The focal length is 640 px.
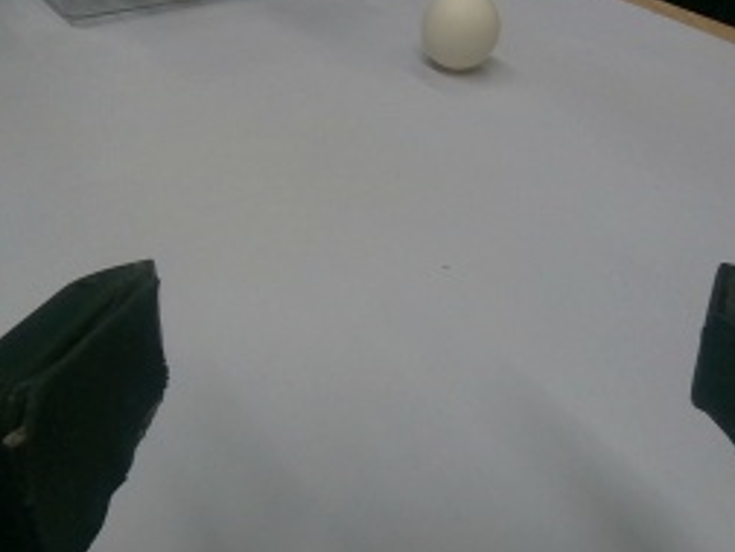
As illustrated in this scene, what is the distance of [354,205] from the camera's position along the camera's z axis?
236 mm

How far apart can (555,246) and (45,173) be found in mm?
190

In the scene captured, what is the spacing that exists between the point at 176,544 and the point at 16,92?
22.6 cm

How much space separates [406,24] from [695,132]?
17.0 cm

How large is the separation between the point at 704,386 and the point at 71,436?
83mm

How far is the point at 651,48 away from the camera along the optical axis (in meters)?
0.379

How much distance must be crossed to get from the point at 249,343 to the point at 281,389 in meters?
0.019

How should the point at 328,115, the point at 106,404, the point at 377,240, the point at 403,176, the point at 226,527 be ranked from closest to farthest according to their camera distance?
1. the point at 106,404
2. the point at 226,527
3. the point at 377,240
4. the point at 403,176
5. the point at 328,115

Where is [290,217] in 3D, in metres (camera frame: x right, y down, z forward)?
(-0.028, -0.021, 0.228)

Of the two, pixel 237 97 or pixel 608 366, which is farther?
pixel 237 97

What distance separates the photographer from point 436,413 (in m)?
0.172

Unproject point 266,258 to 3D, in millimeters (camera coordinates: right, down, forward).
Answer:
(-33, -6, 211)

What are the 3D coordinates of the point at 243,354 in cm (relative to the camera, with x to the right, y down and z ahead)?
(-3.5, 2.2, 18.0)

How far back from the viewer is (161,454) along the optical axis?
15.5 centimetres

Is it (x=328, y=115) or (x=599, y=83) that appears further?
(x=599, y=83)

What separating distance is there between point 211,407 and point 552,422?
0.091 meters

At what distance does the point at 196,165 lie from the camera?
0.247 metres

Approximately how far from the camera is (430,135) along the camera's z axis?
0.279 meters

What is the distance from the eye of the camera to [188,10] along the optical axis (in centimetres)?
35.9

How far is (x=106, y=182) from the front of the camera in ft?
0.766

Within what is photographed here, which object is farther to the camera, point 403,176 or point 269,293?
point 403,176

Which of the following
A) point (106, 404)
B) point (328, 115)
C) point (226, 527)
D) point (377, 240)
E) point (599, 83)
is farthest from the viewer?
point (599, 83)

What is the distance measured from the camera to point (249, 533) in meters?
0.143
